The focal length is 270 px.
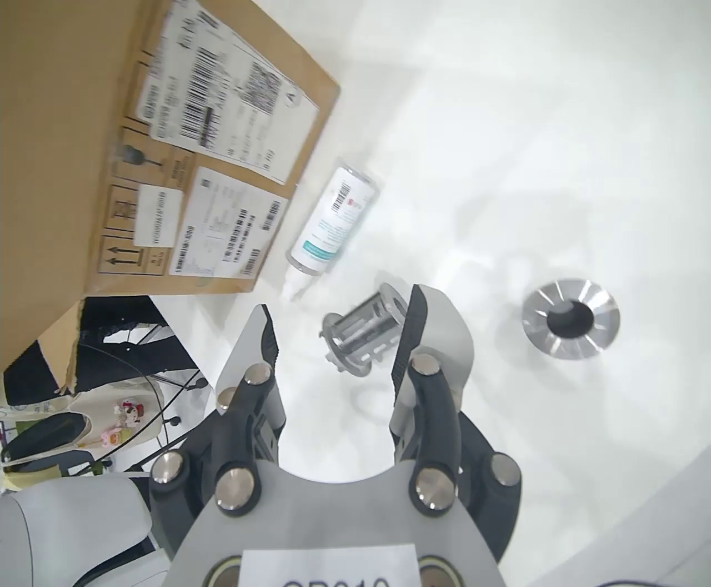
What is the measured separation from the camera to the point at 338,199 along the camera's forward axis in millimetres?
223

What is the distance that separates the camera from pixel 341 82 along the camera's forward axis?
24.5 cm

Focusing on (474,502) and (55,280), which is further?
(55,280)

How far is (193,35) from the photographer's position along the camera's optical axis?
157 mm

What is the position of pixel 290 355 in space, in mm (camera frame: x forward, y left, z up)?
(300, 62, -70)

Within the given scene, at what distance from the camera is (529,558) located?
0.17m

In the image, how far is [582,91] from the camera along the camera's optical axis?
14.6cm

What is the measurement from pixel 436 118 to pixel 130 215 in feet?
0.78

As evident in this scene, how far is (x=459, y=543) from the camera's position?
0.160 ft

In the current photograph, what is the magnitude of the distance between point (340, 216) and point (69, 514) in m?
0.66

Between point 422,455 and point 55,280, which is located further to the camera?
point 55,280

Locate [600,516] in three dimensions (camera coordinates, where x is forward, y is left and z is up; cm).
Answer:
(14.9, -15.9, -13.8)

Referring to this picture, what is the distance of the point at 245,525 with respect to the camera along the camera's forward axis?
0.05 meters

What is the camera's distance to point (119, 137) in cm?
16.1

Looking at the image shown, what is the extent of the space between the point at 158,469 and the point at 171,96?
213 millimetres

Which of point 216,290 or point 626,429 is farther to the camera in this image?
point 216,290

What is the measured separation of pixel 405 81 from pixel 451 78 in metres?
0.04

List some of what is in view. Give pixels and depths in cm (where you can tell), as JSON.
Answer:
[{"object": "round metal drain flange", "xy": [570, 317]}, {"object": "white tube bottle", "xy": [332, 222], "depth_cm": 23.1}, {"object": "small metal strainer basket", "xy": [362, 334], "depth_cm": 20.8}]
